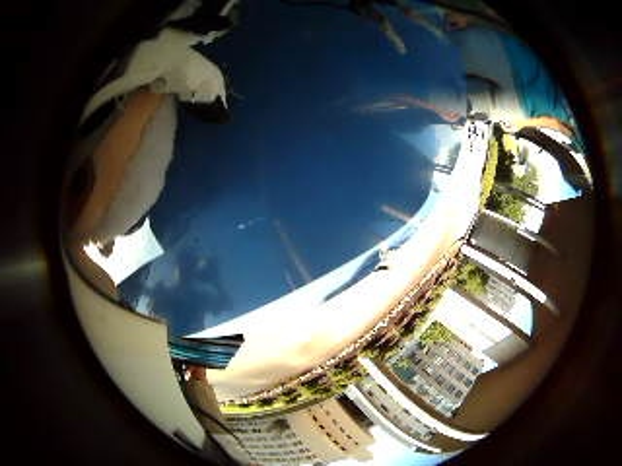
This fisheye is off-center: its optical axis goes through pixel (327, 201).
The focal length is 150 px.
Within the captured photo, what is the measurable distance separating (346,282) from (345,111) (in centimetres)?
19.5

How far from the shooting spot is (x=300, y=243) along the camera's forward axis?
4.87 inches

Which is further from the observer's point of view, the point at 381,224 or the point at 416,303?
the point at 416,303

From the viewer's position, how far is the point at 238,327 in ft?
0.406

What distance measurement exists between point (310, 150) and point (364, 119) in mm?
59

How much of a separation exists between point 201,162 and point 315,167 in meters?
0.076

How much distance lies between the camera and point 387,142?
13.2 cm

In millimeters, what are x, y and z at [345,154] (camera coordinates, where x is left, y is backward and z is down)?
(-17, -113, -50)

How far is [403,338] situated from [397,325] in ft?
2.111

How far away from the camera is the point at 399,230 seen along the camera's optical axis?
20.9cm

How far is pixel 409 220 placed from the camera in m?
0.216

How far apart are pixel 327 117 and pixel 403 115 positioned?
0.332 ft

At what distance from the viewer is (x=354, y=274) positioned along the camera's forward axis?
190 millimetres

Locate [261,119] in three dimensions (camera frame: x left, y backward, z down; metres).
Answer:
(0.038, -0.074, -0.059)

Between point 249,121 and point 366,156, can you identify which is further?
point 366,156

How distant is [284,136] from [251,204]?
0.050 meters

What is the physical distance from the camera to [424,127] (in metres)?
0.157

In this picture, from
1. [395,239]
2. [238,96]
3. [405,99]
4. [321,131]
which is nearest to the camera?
[238,96]

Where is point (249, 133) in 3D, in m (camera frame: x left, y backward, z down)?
(0.045, -0.074, -0.050)

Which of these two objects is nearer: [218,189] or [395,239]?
[218,189]

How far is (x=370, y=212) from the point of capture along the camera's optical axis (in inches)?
6.13

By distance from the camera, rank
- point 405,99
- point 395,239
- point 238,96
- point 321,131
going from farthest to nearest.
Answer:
point 395,239
point 405,99
point 321,131
point 238,96

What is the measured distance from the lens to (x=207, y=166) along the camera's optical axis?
2.69 inches
